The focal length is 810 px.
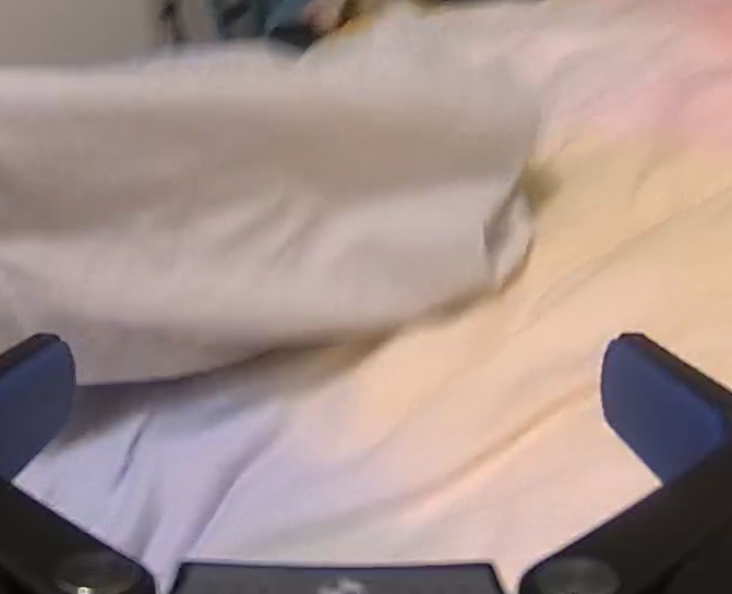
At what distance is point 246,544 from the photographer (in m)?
0.26

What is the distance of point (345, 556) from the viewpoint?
0.25m

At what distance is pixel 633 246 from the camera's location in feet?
1.17

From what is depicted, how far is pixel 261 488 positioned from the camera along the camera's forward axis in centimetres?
27.9

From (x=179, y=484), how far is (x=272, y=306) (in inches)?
2.96

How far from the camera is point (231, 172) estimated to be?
28.8 cm

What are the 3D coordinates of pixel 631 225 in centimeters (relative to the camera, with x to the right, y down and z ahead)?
(12.7, -3.2, 37.7)

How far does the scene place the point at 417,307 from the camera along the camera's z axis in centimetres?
33.6

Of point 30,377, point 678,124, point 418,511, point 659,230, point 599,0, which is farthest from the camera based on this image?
point 599,0

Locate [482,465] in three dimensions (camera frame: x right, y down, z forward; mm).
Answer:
(40, 59, 274)

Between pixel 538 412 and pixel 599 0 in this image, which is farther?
pixel 599 0

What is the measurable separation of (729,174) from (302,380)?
0.24 m

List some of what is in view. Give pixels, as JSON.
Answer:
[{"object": "pale grey garment", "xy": [159, 206]}]

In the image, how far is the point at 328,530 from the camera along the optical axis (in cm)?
26.1

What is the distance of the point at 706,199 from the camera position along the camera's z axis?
375 mm

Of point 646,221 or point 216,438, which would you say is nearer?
point 216,438

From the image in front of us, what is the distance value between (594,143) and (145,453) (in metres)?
0.29

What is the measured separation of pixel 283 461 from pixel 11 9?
172.6 cm
